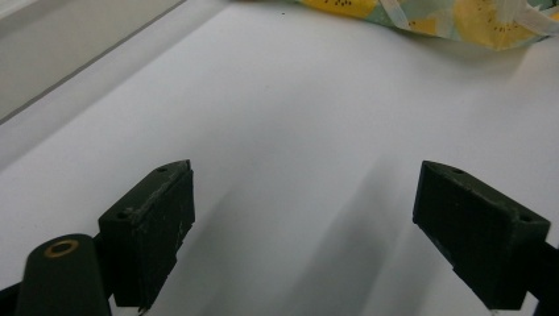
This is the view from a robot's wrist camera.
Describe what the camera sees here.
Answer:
The camera looks down at a plain white surface, with two dark gripper jaws held open at the lower left and lower right. Part of a brightly patterned item shows at the top edge, and a pale strip runs along the upper left corner. Nothing is held between the jaws.
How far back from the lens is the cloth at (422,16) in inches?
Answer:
5.8
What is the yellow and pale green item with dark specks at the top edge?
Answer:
It looks like patterned fabric.
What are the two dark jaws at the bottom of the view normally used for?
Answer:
They are used to grip and hold objects.
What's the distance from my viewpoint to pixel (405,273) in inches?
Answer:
4.4
